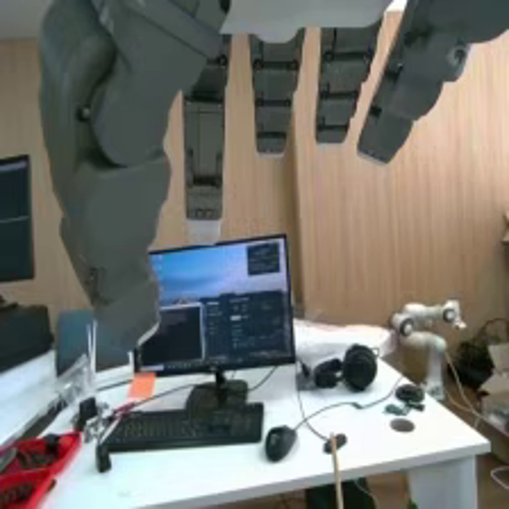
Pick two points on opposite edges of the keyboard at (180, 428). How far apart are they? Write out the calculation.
Actual span ≈ 43.1 cm
Edge pixels: (111, 433), (261, 424)
Span in pixels = √((261 - 111)² + (433 - 424)²) = 150 px
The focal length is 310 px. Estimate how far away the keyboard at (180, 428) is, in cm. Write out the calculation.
Depth = focal length × actual span / span in pixels = 310 × 43.1 / 150 = 89.1 cm
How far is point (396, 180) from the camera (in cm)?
277.3
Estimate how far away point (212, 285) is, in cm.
105.5
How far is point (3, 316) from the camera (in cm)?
103.5
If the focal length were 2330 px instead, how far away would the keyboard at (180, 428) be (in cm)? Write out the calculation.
Depth = focal length × actual span / span in pixels = 2330 × 43.1 / 150 = 669.5 cm
